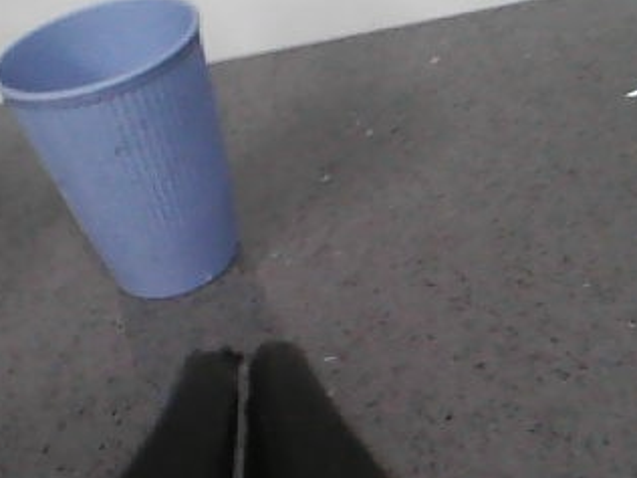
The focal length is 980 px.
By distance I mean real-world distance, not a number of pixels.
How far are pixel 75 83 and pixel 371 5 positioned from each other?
0.735 ft

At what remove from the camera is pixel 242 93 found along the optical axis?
53.7 centimetres

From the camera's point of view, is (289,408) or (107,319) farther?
(107,319)

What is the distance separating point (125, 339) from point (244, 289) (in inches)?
2.02

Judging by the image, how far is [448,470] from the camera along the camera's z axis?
31.0cm

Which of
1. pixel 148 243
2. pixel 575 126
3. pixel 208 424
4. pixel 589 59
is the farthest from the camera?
pixel 589 59

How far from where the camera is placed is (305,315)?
0.38 m

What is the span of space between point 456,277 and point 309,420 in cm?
29.5

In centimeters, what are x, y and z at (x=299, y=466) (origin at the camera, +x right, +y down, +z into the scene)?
(-0.2, 1.8, 8.2)

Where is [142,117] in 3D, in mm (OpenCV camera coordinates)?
(-62, -43, 344)

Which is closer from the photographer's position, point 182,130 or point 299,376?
point 299,376

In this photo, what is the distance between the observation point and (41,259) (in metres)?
0.45

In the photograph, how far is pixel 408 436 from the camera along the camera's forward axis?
32.4 centimetres

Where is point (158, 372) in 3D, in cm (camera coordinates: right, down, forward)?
(-6.0, 5.0, 37.3)

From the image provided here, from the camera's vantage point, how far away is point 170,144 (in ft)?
1.17

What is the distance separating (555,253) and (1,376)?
0.22 meters

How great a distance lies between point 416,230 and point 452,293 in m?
0.04

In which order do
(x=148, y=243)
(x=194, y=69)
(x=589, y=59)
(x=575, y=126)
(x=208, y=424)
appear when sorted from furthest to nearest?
(x=589, y=59) > (x=575, y=126) > (x=148, y=243) > (x=194, y=69) > (x=208, y=424)

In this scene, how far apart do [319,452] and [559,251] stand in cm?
30.9

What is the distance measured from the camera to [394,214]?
422 millimetres

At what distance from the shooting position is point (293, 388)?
0.320ft

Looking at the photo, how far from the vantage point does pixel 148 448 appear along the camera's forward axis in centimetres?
8.5

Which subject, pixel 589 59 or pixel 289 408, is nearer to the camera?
pixel 289 408
